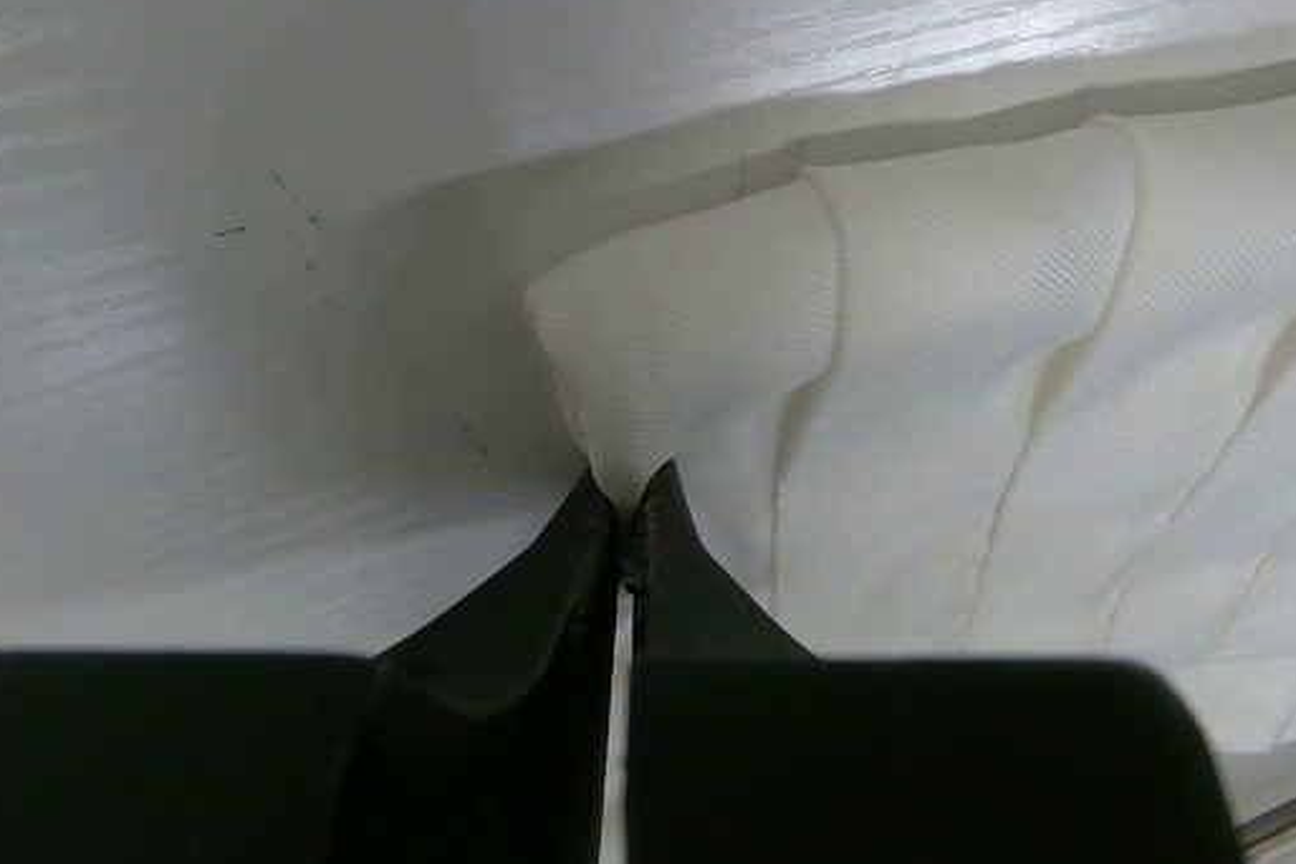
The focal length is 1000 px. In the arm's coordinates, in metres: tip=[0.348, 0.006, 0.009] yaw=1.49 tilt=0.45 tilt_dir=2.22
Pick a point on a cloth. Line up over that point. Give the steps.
Cloth: pixel (1115, 387)
Spot straight below the gripper: (629, 471)
Offset right in the image ≈ 0.078 m
Offset up in the image ≈ 0.005 m
Image right, in the arm's axes = (cos(yaw), sin(yaw)) = (cos(1.49), sin(1.49)) = (0.081, 0.997)
Image up, in the arm's axes = (-sin(yaw), cos(yaw)) = (-0.997, 0.081)
Move = offset right × image right + offset up × image up = 0.078 × (0.081, 0.997) + 0.005 × (-0.997, 0.081) = (0.001, 0.078) m
New position = tip + move = (0.348, 0.006) + (0.001, 0.078) = (0.349, 0.084) m
Distance to move = √(0.001² + 0.078²) = 0.078 m
Lined up already (within 0.02 m)? 0.078 ≥ 0.02, so no
